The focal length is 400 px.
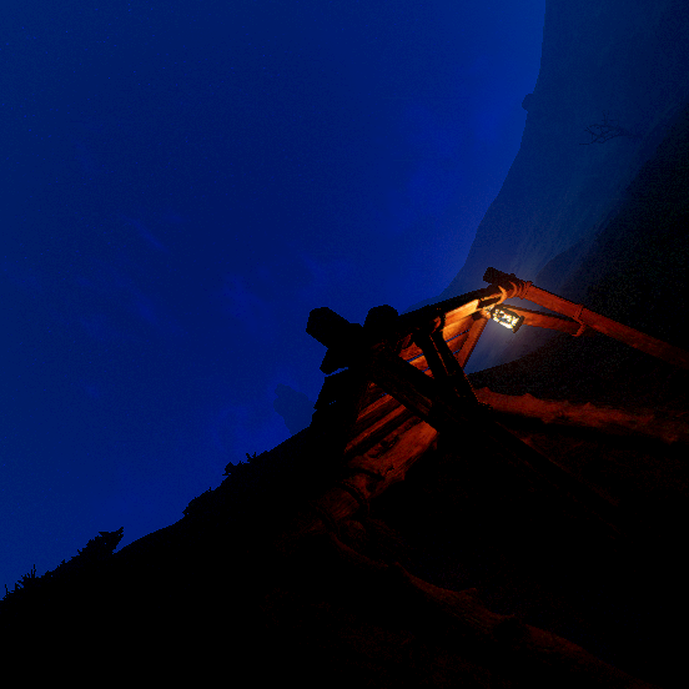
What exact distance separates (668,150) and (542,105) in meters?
61.7

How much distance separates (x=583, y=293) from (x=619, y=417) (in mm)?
23519

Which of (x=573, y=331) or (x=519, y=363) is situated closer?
(x=573, y=331)

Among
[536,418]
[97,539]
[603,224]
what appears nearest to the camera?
[536,418]

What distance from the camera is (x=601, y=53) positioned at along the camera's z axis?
56.7 meters

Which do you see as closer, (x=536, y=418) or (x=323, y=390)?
(x=323, y=390)

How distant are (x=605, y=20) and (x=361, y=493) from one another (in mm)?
78822

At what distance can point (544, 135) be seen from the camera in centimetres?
8010

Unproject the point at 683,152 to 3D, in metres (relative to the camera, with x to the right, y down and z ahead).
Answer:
(17.52, -9.82, 20.75)

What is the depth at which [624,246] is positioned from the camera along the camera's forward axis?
2155 centimetres

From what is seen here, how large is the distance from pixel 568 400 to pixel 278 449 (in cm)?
663

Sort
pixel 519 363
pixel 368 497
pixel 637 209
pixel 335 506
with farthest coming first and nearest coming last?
1. pixel 637 209
2. pixel 519 363
3. pixel 368 497
4. pixel 335 506

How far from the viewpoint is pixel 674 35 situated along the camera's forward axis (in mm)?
40321

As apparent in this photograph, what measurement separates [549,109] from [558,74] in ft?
18.9

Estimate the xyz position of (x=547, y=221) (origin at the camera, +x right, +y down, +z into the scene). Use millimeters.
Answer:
(38799, -23197, 76515)

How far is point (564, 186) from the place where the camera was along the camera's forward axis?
73.6m

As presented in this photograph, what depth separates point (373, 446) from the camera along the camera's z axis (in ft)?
19.5

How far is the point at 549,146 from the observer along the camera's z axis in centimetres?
7905

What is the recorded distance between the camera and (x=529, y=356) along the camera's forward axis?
1193cm

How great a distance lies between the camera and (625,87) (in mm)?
50149

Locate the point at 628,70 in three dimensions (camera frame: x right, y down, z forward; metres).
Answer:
(35.09, -33.63, 49.49)

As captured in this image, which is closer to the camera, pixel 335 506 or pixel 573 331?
pixel 335 506

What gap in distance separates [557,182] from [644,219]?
68.2 metres
